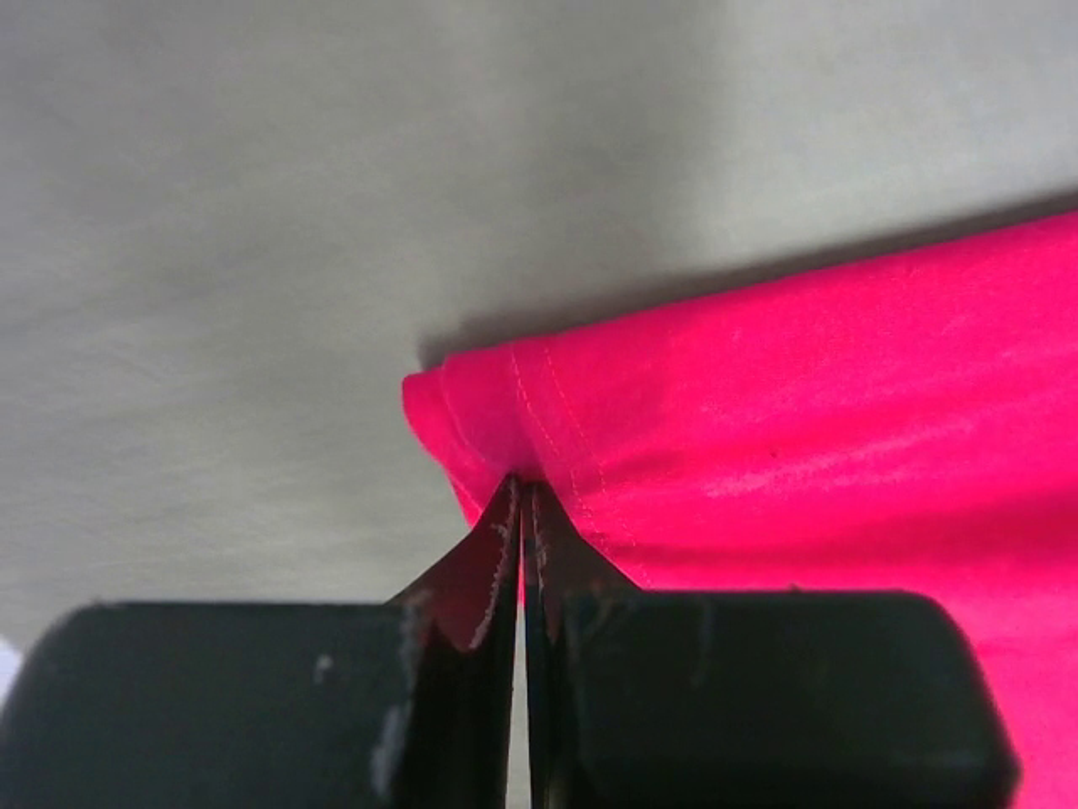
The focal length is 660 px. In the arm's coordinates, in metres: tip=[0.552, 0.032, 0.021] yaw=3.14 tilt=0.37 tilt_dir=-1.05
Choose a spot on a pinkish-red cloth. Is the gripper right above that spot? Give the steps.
Pinkish-red cloth: at (854, 425)
Where the gripper would land: (528, 481)
Gap right in the image: about 0.067 m
Gap up in the image: about 0.019 m
Image right, in the arm's axes = (cos(yaw), sin(yaw)) = (cos(3.14), sin(3.14)) = (-1.000, 0.002)
Image up, in the arm's axes = (-sin(yaw), cos(yaw)) = (-0.002, -1.000)
Move = gap right * image right + gap up * image up = 0.067 * (-1.000, 0.002) + 0.019 * (-0.002, -1.000) = (-0.067, -0.019) m
New position = tip + move = (0.552, 0.032) + (-0.067, -0.019) = (0.485, 0.013) m
Distance to move = sqrt((-0.067)^2 + (-0.019)^2) = 0.070 m
Lined up (within 0.02 m)? 0.070 >= 0.02, so no
